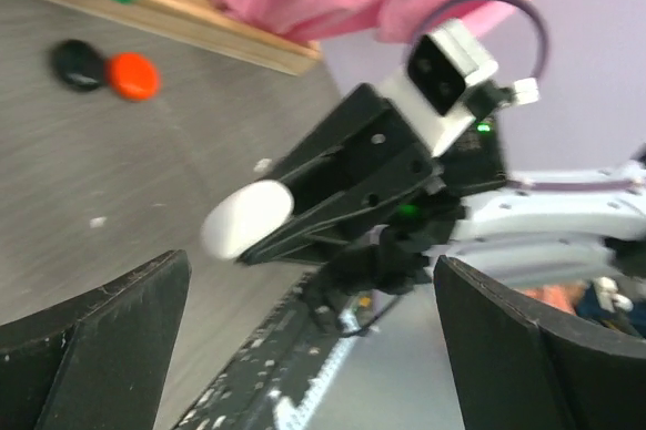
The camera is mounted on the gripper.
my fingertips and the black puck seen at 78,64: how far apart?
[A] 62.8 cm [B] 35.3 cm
[B] 35.3 cm
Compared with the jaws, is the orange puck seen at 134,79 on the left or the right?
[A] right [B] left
[B] left
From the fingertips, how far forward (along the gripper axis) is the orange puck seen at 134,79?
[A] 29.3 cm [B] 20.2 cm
[A] 29.3 cm
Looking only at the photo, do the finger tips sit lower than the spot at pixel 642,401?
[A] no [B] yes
[A] no
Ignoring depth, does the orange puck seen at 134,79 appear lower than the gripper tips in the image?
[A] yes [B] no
[B] no
